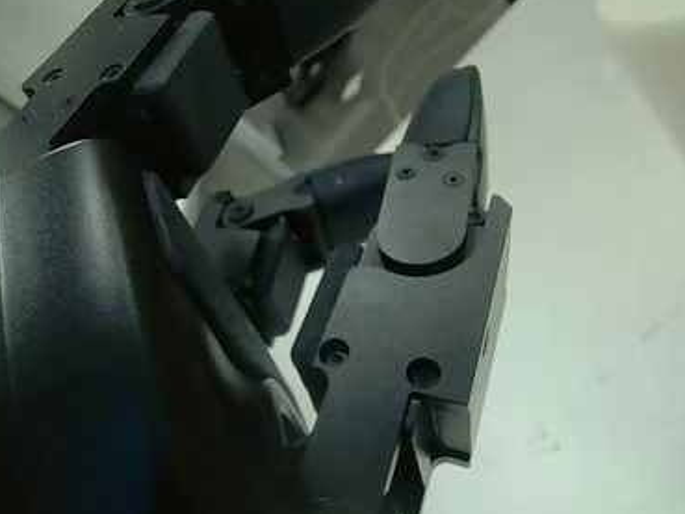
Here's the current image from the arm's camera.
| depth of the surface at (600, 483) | 0.18 m |
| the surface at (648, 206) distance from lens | 0.24 m |
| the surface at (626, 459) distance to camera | 0.18 m |
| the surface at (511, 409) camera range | 0.22 m |
